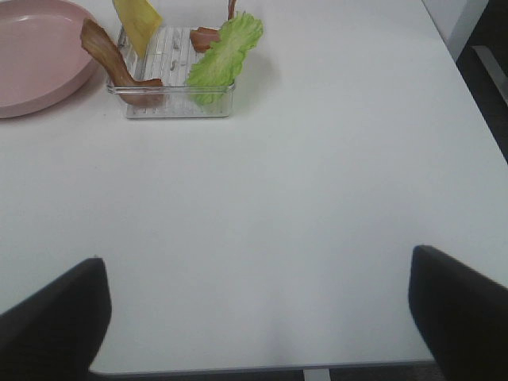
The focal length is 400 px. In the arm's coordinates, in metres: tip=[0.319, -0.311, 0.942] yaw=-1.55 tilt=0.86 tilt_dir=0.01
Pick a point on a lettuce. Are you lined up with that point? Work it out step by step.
Lettuce: pixel (217, 69)
Going straight down, the gripper lands at: (242, 349)
Error right in the picture ≈ -0.030 m
Error up in the picture ≈ 0.282 m
Picture right, in the arm's axes = (cos(yaw), sin(yaw)) = (cos(-1.55), sin(-1.55)) = (0.021, -1.000)
Picture up, in the arm's axes = (-sin(yaw), cos(yaw)) = (1.000, 0.021)
Move = error right × picture right + error up × picture up = -0.030 × (0.021, -1.000) + 0.282 × (1.000, 0.021) = (0.281, 0.036) m
Target = tip + move = (0.319, -0.311) + (0.281, 0.036) = (0.600, -0.275) m
Distance to move = √(0.281² + 0.036²) = 0.283 m
Lined up (within 0.02 m)? 0.283 ≥ 0.02, so no
